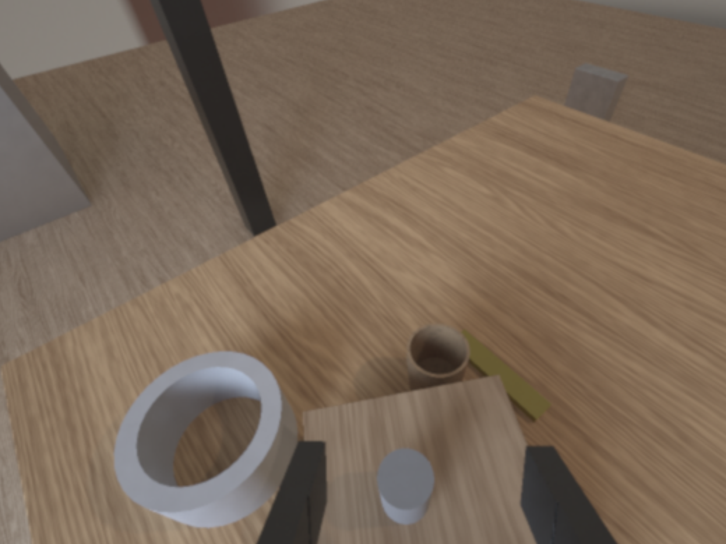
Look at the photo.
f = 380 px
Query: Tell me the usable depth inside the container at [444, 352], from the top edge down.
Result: 4.4 cm.
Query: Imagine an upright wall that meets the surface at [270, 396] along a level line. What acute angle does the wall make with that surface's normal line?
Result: 0°.
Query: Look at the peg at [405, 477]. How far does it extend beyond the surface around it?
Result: 3.5 cm.
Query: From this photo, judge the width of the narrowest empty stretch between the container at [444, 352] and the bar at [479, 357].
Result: 1.4 cm.
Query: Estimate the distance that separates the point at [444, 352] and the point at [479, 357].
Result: 3.1 cm.
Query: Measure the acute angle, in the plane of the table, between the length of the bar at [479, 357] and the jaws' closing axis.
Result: 50°.
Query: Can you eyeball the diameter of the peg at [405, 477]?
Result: 2.5 cm.
